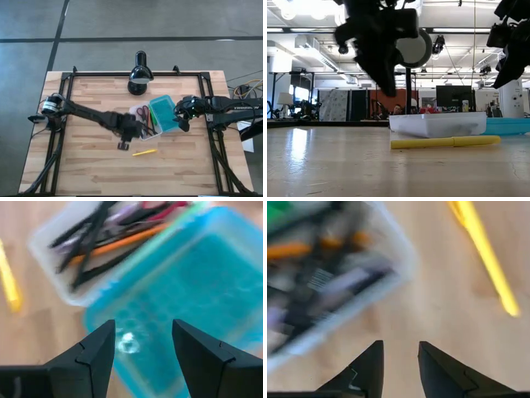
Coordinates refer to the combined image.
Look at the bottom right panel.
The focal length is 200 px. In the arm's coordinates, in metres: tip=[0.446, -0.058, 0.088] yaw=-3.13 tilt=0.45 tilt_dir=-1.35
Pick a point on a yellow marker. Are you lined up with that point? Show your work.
Yellow marker: pixel (483, 256)
Where the gripper would land: (402, 342)
Error right in the picture ≈ 0.077 m
Error up in the picture ≈ 0.081 m
Picture right, in the arm's axes = (cos(yaw), sin(yaw)) = (cos(-3.13), sin(-3.13)) = (-1.000, -0.012)
Picture up, in the arm's axes = (-sin(yaw), cos(yaw)) = (0.012, -1.000)
Move = error right × picture right + error up × picture up = 0.077 × (-1.000, -0.012) + 0.081 × (0.012, -1.000) = (-0.076, -0.082) m
Goal = tip + move = (0.446, -0.058) + (-0.076, -0.082) = (0.370, -0.140) m
Length of the move = √((-0.076)² + (-0.082)²) = 0.112 m
Lined up (within 0.02 m)? 0.112 ≥ 0.02, so no
